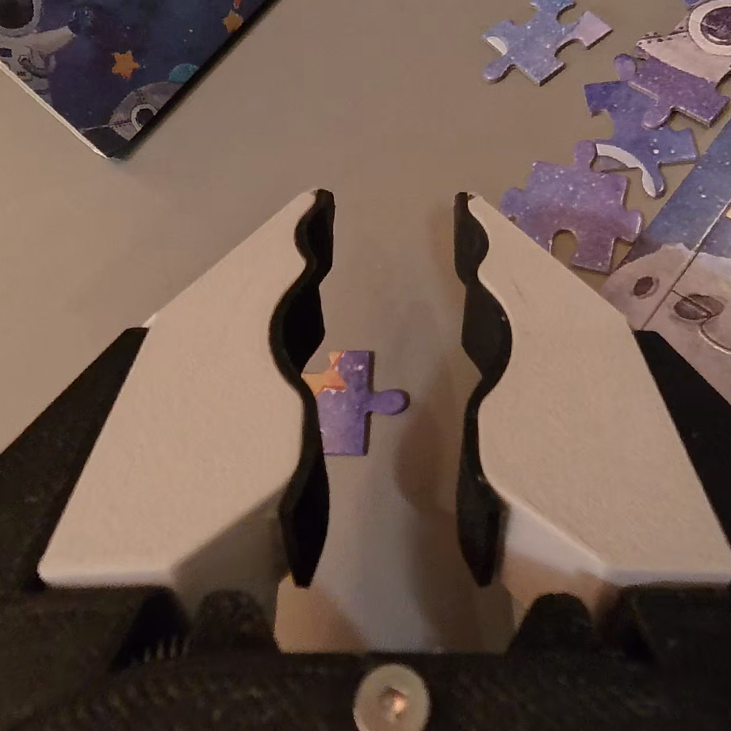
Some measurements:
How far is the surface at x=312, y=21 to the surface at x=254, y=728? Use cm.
21.5 centimetres
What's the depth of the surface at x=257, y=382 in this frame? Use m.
0.088 metres
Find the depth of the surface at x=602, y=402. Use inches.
3.3 inches
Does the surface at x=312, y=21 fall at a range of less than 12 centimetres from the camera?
no
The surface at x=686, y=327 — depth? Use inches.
6.3 inches
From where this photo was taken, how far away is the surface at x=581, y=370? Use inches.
3.5 inches
